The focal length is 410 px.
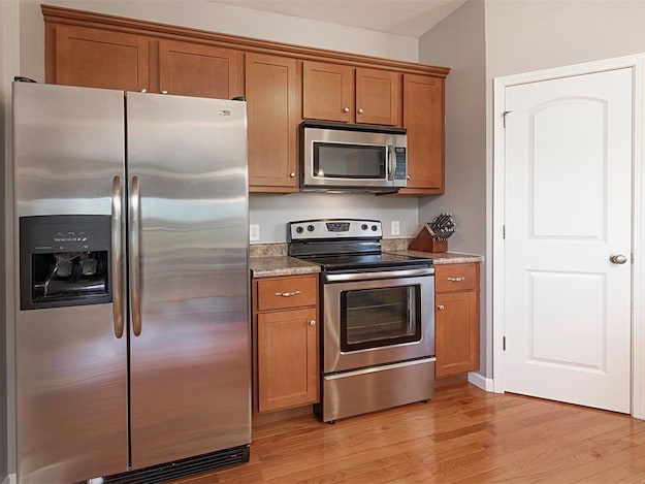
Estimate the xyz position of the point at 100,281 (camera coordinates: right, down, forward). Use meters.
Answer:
(-0.96, 0.17, 1.78)

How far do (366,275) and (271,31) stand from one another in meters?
1.91

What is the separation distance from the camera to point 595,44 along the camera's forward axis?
248 cm

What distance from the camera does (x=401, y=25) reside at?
324 cm

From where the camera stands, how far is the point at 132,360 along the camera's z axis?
183 centimetres

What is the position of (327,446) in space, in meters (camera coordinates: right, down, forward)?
(0.03, 1.09, 2.20)

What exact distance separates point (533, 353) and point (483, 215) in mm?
985

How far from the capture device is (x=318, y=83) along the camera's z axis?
109 inches

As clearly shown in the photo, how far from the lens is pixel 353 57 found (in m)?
2.81

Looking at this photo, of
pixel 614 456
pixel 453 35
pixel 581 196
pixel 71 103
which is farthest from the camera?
pixel 453 35

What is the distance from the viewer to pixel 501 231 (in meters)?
2.82

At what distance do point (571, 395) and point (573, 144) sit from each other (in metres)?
1.59

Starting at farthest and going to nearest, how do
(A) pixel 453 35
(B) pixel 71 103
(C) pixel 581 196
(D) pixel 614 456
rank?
(A) pixel 453 35 → (C) pixel 581 196 → (D) pixel 614 456 → (B) pixel 71 103

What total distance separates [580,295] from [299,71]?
7.57ft

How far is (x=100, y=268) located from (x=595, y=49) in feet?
9.82

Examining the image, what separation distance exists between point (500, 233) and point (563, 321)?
2.25ft

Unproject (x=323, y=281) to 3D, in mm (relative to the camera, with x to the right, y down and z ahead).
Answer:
(6, 230, 2408)

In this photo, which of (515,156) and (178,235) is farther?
(515,156)

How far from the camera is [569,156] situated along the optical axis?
2586mm

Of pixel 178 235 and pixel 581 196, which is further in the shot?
pixel 581 196

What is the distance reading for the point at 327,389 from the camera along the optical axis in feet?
7.95

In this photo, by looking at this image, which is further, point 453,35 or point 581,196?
point 453,35

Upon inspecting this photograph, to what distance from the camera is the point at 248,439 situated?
2.05 m
